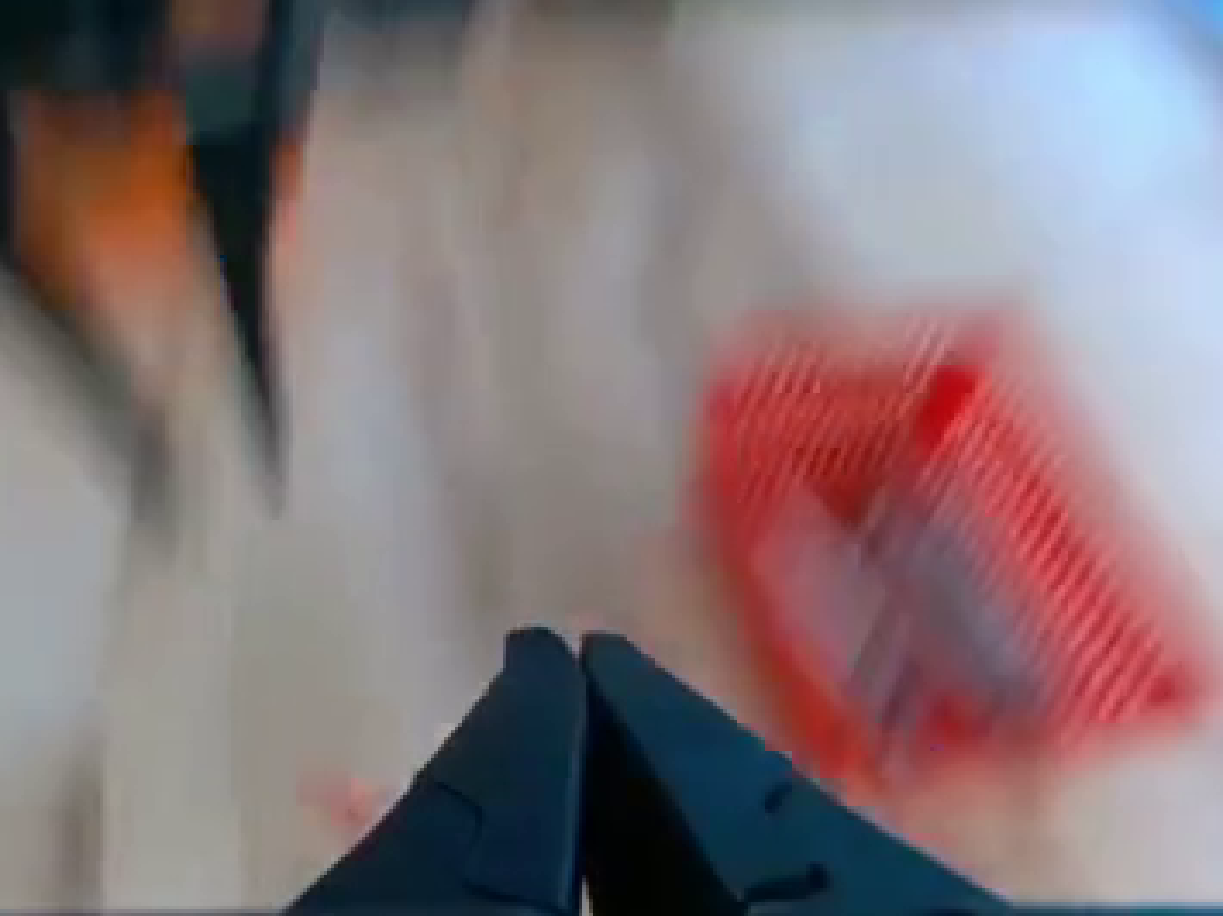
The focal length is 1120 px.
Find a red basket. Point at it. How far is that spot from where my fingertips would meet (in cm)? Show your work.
Where the fingertips would meet: at (592, 682), depth ≈ 10.9 cm
Red basket: at (962, 621), depth ≈ 35.9 cm
Forward = object depth − fingertip depth = 35.9 − 10.9 = 25.0 cm
Right of the fingertips ≈ 14.4 cm
Down from the fingertips ≈ 2.3 cm
Distance = √(forward² + right² + down²) = √(25.0² + 14.4² + 2.3²) = 28.9 cm
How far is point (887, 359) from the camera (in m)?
0.39
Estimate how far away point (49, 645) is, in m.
0.34
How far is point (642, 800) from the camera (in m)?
0.08
